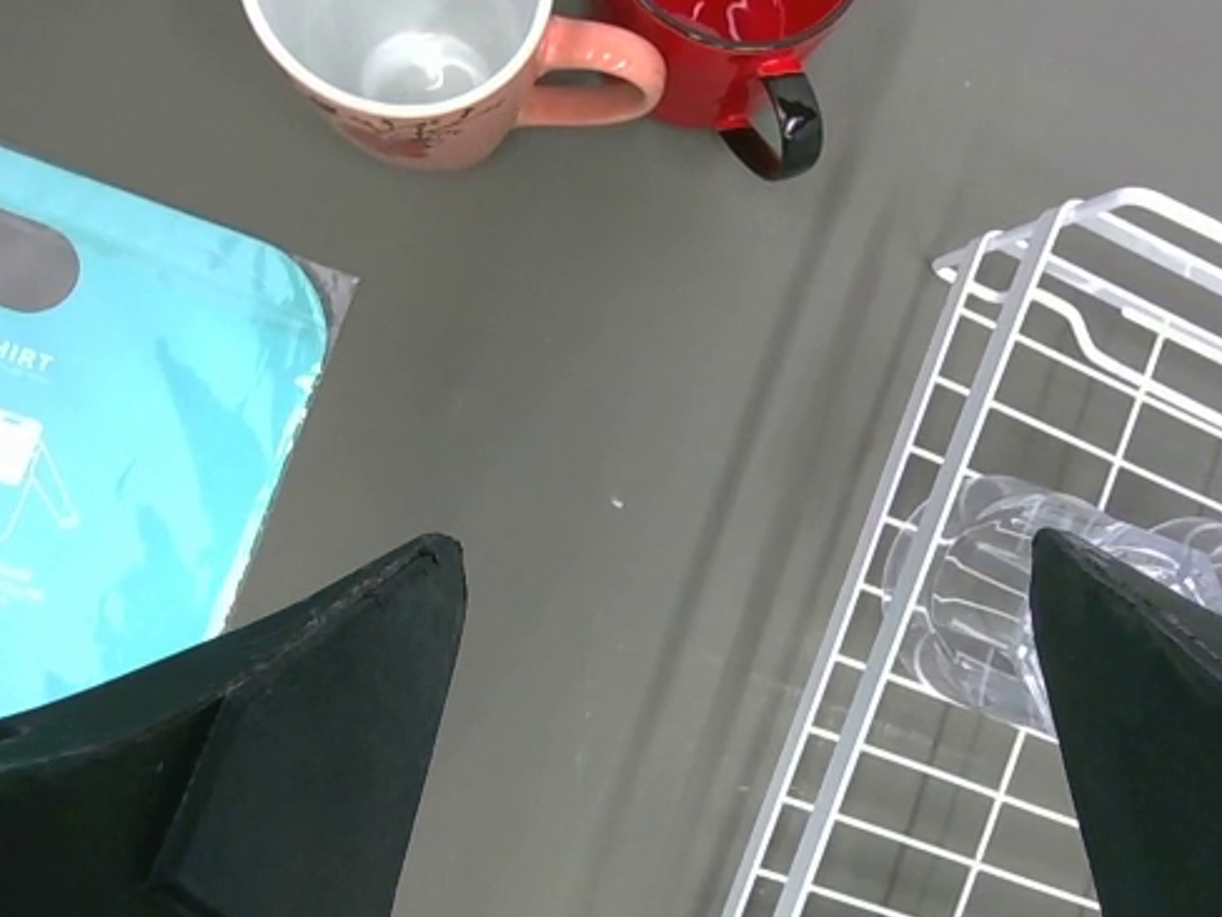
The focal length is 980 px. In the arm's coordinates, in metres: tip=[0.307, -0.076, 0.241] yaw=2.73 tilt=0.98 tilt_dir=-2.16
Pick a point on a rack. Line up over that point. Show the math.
Rack: at (1133, 359)
Spot straight below the gripper: (597, 531)
Gap right in the image ≈ 0.219 m
Gap up in the image ≈ 0.070 m
Image right, in the arm's axes = (cos(yaw), sin(yaw)) = (cos(2.73), sin(2.73)) = (-0.916, 0.400)
Image up, in the arm's axes = (-sin(yaw), cos(yaw)) = (-0.400, -0.916)
Move = gap right * image right + gap up * image up = 0.219 * (-0.916, 0.400) + 0.070 * (-0.400, -0.916) = (-0.229, 0.023) m
Goal = tip + move = (0.307, -0.076) + (-0.229, 0.023) = (0.078, -0.053) m
Distance to move = sqrt((-0.229)^2 + 0.023^2) = 0.230 m
Lined up already (within 0.02 m)? 0.230 >= 0.02, so no
